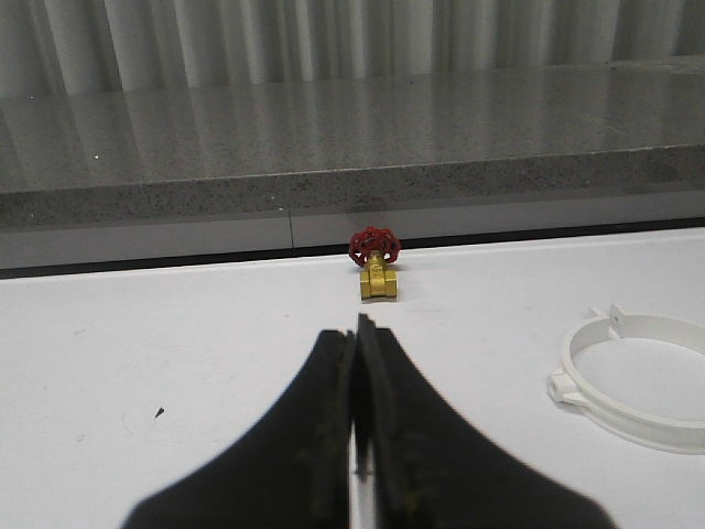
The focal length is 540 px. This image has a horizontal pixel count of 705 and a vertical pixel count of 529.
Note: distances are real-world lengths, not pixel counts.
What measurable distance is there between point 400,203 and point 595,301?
0.210m

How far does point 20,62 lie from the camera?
1.045m

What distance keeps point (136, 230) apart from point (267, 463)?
552 millimetres

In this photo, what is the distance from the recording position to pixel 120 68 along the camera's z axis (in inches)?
40.65

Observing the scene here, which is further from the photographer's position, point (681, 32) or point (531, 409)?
point (681, 32)

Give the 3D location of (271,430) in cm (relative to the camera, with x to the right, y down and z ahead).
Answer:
(-1.2, 2.8, 7.8)

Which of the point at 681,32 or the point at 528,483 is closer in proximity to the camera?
the point at 528,483

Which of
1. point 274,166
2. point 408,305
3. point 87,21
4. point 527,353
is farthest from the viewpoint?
point 87,21

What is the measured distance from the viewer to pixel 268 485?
0.208ft

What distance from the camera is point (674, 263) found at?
0.526 metres

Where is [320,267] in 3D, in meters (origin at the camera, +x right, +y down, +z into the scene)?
(-0.035, 0.029, 0.568)

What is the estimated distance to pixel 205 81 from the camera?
105.9 centimetres

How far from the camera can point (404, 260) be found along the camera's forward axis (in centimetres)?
56.9

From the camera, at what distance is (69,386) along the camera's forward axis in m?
0.416

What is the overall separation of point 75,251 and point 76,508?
336 millimetres

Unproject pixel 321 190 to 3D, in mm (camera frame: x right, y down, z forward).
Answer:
(-33, -52, 557)

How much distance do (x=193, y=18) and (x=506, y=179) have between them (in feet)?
2.319

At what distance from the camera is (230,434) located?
0.359 metres

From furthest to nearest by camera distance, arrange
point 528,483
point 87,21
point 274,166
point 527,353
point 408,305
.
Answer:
point 87,21, point 274,166, point 408,305, point 527,353, point 528,483

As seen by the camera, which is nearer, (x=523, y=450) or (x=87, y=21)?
(x=523, y=450)

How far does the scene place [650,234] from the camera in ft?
1.921

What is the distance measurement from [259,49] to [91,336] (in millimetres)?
663

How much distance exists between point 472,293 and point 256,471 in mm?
452
